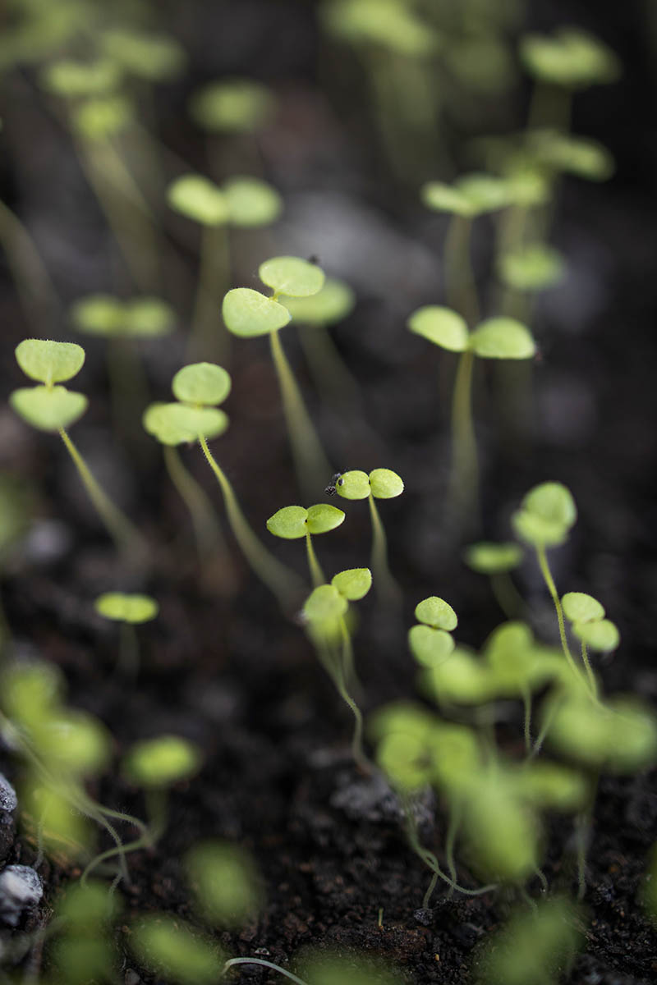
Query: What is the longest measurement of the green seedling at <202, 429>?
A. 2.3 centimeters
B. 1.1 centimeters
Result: A. 2.3 centimeters
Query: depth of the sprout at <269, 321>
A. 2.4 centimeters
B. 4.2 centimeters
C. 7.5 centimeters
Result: C. 7.5 centimeters
